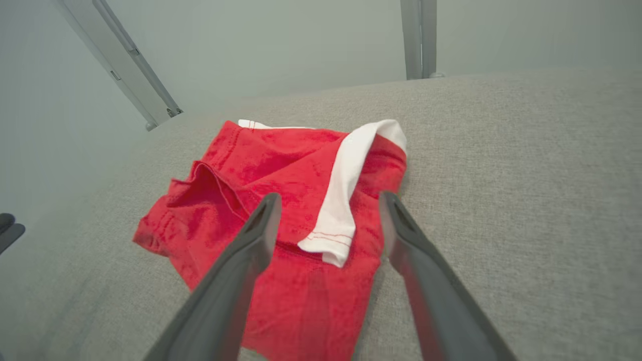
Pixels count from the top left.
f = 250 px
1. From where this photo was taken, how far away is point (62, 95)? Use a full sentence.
The z-distance from the camera to point (62, 95) is 0.748 m.
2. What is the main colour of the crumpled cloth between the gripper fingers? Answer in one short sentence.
The cloth is mainly red.
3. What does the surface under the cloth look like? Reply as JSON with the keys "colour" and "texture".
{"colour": "grey", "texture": "finely speckled"}
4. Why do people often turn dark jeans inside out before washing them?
To help stop the colour fading
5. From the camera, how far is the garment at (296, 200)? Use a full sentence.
As far as I can tell, the garment at (296, 200) is 0.172 m from the camera.
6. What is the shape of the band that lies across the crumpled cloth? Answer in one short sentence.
The band is a long, narrow strip that bends over at the top.
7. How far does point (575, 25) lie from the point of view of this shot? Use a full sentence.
The distance from the camera to point (575, 25) is 0.448 m.
